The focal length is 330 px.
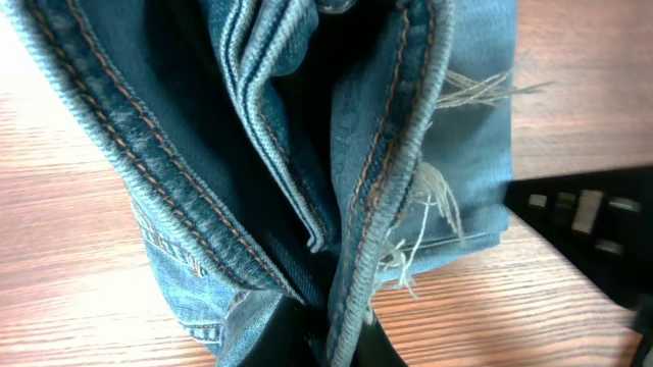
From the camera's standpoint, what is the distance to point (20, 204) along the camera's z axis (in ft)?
0.774

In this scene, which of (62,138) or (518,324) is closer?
(62,138)

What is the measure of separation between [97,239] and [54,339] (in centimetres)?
9.9

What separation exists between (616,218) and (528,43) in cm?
16.3

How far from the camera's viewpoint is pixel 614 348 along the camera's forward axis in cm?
35.4

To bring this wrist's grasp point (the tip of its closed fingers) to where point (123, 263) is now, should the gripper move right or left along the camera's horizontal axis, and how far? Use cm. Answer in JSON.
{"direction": "left", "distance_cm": 15.8}

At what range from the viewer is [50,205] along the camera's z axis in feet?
0.784

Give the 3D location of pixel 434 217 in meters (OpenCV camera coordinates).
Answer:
(0.088, 0.027, 0.271)

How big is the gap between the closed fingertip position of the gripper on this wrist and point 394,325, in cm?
24.3

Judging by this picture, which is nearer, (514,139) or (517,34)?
(517,34)

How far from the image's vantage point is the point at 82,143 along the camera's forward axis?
0.756 feet

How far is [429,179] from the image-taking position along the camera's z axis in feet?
0.856

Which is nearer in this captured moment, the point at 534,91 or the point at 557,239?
the point at 557,239

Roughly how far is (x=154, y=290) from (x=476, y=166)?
280 mm

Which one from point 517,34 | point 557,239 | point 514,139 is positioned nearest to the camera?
point 557,239

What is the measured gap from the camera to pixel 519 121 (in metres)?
0.269

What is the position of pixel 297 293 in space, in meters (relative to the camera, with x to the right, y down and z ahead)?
(-0.007, 0.027, 0.082)

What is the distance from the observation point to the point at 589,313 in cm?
33.6

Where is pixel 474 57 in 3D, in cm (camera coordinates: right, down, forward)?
(10.9, -9.4, 24.4)

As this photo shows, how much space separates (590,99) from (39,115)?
1.372ft

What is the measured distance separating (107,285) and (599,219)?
1.078 feet

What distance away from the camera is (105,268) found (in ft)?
0.843

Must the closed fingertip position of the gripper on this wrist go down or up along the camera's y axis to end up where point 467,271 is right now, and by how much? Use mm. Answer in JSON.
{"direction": "down", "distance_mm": 47}

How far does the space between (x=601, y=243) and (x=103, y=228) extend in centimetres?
31.3

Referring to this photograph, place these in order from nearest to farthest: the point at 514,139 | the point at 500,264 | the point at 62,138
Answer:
the point at 62,138 < the point at 514,139 < the point at 500,264

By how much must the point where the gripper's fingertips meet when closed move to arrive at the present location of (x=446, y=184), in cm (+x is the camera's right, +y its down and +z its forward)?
(9.6, -3.4, 17.0)

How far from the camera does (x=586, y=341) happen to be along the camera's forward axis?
0.346 m
